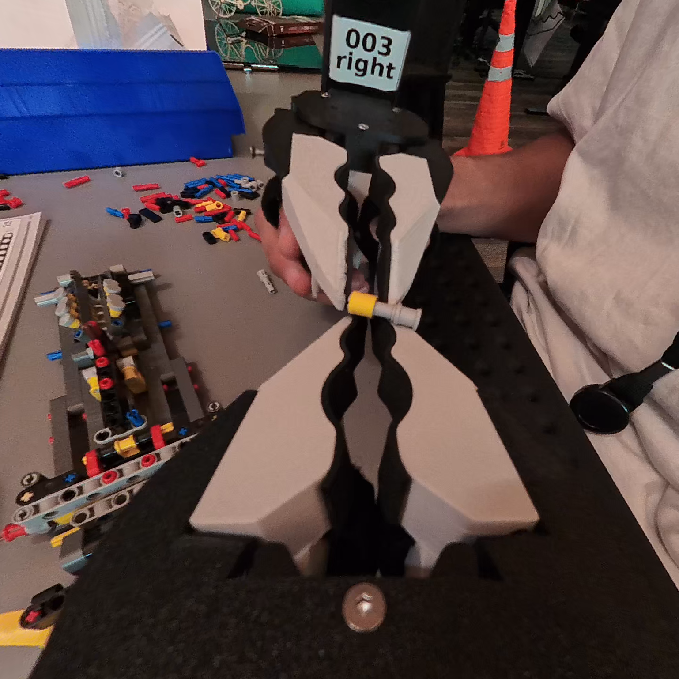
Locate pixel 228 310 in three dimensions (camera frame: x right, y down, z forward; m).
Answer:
(-0.083, -0.021, 0.282)

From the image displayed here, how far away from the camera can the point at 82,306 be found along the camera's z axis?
0.238 metres

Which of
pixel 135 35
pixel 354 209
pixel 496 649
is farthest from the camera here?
pixel 135 35

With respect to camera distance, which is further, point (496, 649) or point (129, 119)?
point (129, 119)

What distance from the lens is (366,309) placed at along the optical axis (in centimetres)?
11.7

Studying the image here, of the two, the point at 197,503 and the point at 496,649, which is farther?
the point at 197,503

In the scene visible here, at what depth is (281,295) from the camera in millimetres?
296

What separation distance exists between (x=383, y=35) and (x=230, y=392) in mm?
212

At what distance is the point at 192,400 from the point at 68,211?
273 millimetres

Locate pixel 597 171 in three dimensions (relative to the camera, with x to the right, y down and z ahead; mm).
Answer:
(184, -119, 244)

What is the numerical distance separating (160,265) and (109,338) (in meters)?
0.113

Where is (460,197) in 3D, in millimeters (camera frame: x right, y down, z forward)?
(107, -124, 311)

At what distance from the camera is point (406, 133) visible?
188 millimetres

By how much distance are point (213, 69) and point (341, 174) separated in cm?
32.0

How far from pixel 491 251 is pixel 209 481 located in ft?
1.217

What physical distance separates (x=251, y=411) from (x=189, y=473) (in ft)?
0.067

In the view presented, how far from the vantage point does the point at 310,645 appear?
0.145ft

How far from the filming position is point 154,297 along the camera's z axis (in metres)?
0.290

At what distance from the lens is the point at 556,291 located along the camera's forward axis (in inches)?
9.87

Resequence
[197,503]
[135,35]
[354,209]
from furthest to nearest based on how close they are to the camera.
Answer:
[135,35] > [354,209] > [197,503]

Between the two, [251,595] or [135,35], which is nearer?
[251,595]

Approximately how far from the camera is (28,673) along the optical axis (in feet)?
0.471

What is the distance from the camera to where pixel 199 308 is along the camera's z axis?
0.927 ft
